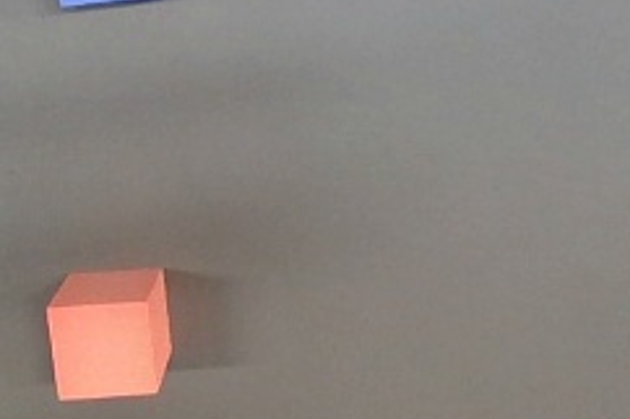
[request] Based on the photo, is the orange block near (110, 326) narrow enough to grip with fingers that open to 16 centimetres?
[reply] yes
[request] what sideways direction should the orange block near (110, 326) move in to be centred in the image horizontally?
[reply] right
